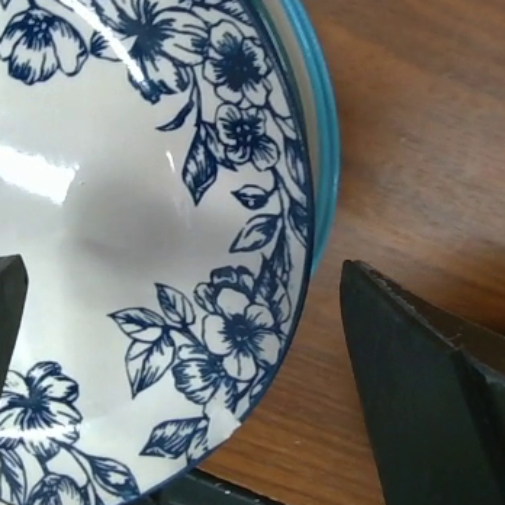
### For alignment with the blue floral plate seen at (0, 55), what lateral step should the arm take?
I'd say 5.1 cm left.

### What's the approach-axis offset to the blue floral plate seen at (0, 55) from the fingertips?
Approx. 5.2 cm.

